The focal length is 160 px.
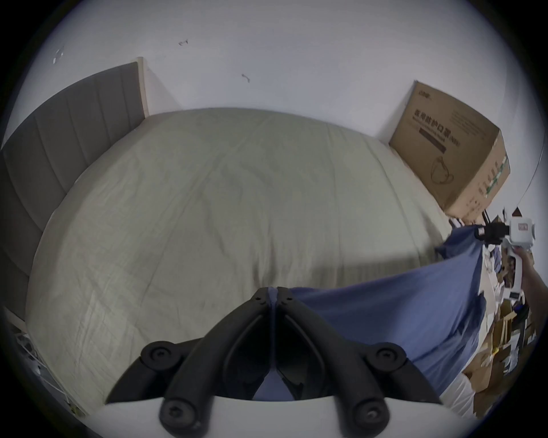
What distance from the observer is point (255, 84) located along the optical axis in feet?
2.007

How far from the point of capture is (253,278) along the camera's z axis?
20.8 centimetres

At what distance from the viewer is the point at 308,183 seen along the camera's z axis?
353 millimetres

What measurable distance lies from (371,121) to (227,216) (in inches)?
38.87

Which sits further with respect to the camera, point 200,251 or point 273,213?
point 273,213

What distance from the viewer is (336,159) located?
459 millimetres

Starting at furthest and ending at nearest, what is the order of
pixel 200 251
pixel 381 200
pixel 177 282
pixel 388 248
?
pixel 381 200
pixel 388 248
pixel 200 251
pixel 177 282

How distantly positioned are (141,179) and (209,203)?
21.1 cm

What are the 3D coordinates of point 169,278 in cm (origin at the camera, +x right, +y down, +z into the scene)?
(-14.5, 8.2, 18.5)

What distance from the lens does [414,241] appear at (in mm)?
298

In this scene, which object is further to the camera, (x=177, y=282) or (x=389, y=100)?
(x=389, y=100)

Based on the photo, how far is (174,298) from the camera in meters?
0.171

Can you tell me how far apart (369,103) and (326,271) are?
0.955m

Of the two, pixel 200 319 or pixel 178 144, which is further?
pixel 178 144

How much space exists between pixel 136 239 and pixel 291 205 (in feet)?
0.945

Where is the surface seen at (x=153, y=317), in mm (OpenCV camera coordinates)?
(-158, 128, 147)

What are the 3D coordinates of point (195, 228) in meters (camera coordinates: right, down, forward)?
(-0.126, 0.015, 0.240)

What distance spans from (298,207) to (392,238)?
8.63 inches

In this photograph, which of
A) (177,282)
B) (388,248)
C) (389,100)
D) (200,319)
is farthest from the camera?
(389,100)

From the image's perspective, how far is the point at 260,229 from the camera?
10.15 inches

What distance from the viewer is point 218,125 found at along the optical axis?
0.510m

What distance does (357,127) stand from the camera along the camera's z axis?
77.2 cm

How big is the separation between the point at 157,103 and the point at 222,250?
989mm
